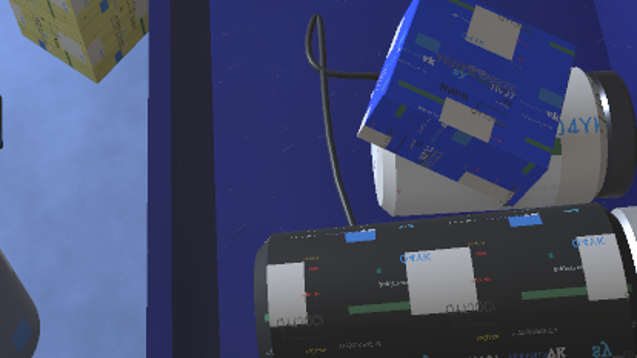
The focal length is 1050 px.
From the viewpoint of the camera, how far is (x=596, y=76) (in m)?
0.579

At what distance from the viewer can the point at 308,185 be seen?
62.3 cm

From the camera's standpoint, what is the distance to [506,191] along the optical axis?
0.512 m

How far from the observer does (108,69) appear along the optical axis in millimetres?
662

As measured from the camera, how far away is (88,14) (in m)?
0.608

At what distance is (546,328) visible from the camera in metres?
0.376

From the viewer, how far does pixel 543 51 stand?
0.527 m
